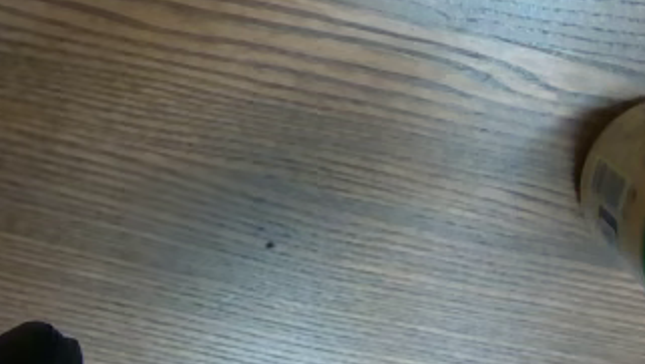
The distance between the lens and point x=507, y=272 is 26.2 cm.
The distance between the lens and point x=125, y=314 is 27.6 cm.
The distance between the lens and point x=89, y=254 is 26.9 cm.
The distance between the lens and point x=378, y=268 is 26.5 cm.
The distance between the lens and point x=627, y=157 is 20.9 cm.
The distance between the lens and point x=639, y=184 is 19.5 cm.
